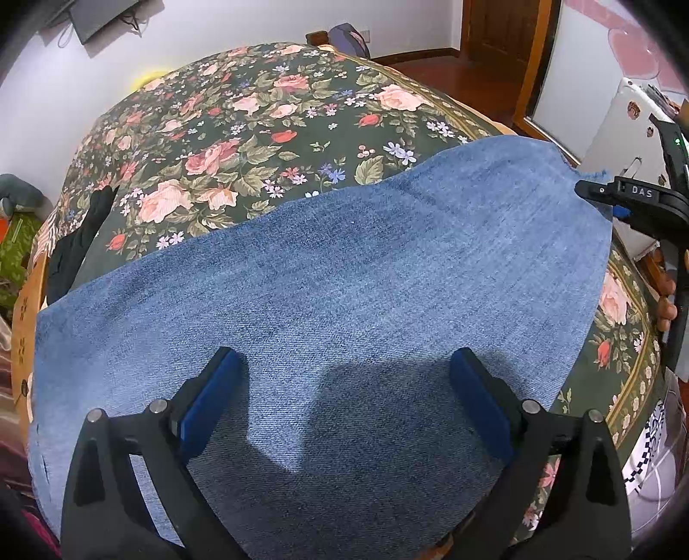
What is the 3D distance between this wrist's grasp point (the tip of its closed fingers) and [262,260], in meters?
0.063

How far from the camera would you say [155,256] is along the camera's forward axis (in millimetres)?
132

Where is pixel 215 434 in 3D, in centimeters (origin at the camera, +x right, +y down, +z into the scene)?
(-5.5, 6.5, 8.7)

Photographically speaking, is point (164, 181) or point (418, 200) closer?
point (418, 200)

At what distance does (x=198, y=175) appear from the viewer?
212mm

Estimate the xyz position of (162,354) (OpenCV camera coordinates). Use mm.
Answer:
(-92, 38, 106)

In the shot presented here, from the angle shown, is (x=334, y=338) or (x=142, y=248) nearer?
(x=334, y=338)

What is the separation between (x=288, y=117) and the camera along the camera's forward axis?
259 mm

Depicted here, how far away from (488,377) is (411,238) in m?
0.083

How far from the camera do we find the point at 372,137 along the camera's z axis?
8.68 inches

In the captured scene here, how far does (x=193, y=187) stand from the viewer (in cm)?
20.2

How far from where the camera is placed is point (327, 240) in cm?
14.0

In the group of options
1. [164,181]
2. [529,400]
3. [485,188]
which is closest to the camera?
[529,400]

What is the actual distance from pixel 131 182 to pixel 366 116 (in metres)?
0.281

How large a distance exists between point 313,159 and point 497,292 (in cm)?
18.8

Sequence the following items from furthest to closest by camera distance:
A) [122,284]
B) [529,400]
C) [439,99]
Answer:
[439,99], [122,284], [529,400]

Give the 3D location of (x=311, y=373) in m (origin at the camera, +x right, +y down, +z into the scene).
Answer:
(-0.014, 0.039, 0.103)

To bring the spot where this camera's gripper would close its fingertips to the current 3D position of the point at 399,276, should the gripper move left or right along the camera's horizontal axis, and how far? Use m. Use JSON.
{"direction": "right", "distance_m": 0.027}

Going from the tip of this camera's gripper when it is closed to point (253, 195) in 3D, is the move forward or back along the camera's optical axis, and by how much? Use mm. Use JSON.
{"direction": "forward", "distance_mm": 74}

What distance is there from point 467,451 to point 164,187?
0.960 ft

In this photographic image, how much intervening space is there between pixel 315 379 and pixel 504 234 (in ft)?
0.431

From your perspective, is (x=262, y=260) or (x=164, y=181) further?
(x=164, y=181)

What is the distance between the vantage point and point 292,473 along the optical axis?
8.0cm

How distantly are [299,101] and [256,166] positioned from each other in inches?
5.13

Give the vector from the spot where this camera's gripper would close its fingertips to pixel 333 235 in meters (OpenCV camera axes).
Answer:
(-0.006, -0.058, 0.011)

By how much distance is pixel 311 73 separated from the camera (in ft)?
0.959

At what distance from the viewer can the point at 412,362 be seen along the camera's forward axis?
0.104m
